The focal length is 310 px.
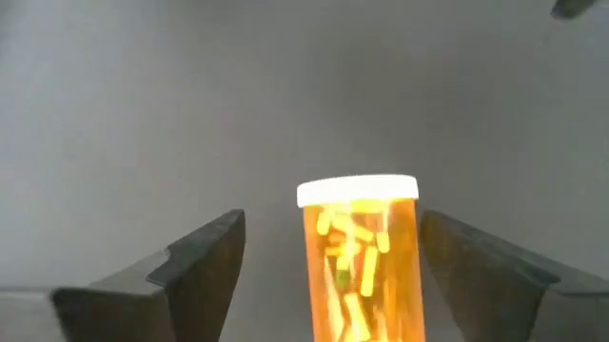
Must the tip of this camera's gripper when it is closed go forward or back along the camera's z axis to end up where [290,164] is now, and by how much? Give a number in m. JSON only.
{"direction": "forward", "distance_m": 0.037}

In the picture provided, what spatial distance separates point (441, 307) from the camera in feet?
0.41

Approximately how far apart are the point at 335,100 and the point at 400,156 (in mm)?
41

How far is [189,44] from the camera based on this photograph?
0.17 meters

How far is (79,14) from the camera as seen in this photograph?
18.5 cm

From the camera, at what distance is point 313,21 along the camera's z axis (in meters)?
0.16

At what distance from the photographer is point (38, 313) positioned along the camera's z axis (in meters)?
0.04

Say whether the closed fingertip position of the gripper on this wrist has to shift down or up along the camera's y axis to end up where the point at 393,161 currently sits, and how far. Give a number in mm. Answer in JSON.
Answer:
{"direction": "up", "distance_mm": 25}

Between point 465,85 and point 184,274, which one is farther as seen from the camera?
point 465,85

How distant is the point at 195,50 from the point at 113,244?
0.360 feet

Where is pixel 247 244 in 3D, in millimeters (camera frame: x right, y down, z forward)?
(-27, 33, 142)

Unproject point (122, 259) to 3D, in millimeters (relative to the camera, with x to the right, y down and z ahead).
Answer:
(-91, 42, 150)

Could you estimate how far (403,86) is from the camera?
0.480 feet

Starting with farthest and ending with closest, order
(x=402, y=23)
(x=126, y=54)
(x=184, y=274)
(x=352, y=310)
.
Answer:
(x=126, y=54)
(x=402, y=23)
(x=352, y=310)
(x=184, y=274)

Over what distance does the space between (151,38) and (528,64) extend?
195 millimetres

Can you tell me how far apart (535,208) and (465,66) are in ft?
0.23

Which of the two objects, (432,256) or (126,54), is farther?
(126,54)

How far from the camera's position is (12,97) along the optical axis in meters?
0.18

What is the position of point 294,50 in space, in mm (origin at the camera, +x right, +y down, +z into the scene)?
(-7, -64, 158)

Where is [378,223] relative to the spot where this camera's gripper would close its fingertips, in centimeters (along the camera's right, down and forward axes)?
(1.3, -0.3, -0.9)

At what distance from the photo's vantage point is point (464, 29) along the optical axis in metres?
0.15

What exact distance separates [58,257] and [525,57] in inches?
9.74

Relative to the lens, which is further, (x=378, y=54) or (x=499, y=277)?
(x=378, y=54)

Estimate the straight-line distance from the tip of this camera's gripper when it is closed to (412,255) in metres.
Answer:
0.03

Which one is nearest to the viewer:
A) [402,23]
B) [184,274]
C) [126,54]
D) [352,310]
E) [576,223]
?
[184,274]

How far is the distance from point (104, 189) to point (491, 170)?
0.19 meters

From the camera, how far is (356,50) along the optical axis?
15.3 cm
